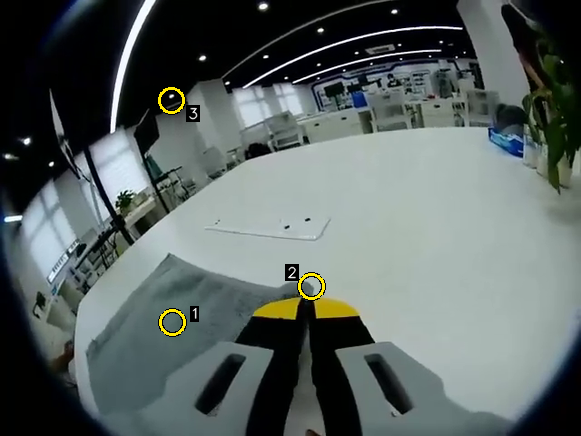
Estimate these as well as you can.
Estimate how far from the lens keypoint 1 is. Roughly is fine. It's roughly 18 cm from the lens.
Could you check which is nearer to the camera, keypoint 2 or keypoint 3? It looks like keypoint 2 is nearer.
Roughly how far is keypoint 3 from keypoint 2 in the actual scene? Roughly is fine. 546 cm
